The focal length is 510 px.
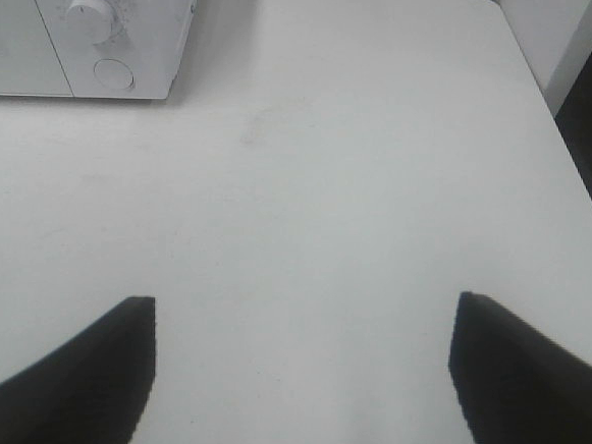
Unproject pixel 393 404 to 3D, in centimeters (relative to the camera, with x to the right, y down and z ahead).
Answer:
(6.4, 12.0, 34.0)

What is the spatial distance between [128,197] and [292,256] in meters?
0.157

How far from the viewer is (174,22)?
0.522m

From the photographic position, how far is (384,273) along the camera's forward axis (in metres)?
0.402

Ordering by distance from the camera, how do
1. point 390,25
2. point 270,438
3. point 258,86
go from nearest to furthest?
point 270,438, point 258,86, point 390,25

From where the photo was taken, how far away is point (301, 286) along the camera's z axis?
0.394 meters

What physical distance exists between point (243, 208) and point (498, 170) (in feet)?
0.791

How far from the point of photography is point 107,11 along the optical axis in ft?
1.390

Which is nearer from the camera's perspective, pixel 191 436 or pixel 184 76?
pixel 191 436

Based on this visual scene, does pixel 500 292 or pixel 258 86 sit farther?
pixel 258 86

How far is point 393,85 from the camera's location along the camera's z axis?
1.811 ft

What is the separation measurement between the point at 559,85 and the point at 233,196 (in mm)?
380

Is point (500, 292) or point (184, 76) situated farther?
point (184, 76)

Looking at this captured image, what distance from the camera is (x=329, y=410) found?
33.8 centimetres

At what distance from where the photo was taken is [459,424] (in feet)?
1.094

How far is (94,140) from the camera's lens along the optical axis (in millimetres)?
493

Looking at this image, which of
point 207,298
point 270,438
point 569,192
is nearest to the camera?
point 270,438

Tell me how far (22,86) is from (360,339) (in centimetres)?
39.9

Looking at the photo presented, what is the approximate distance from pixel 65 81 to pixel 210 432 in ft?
1.160

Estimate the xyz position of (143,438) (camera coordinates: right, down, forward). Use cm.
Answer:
(-9.5, 13.5, 33.0)

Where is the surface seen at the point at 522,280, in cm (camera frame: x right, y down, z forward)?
(17.8, 4.6, 40.1)

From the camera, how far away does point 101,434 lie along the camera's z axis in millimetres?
92

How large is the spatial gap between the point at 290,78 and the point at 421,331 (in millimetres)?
315
